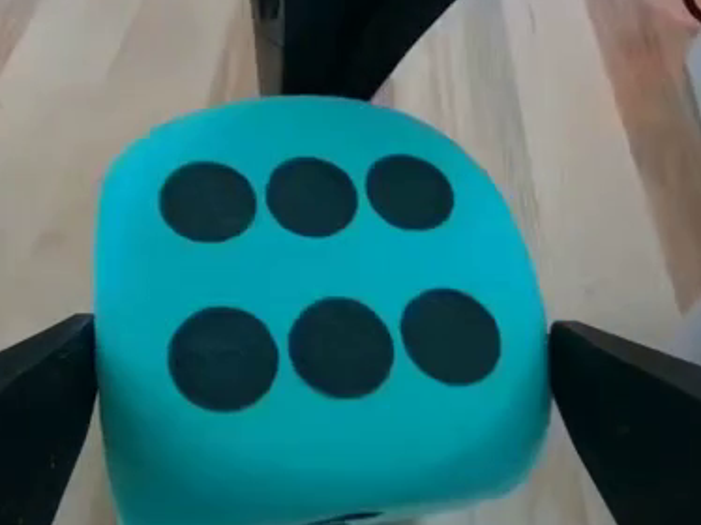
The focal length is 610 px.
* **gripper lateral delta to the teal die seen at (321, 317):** left 0.2 cm
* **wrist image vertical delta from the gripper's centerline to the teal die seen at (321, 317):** up 0.9 cm
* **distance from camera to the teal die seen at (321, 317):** 10.0 cm
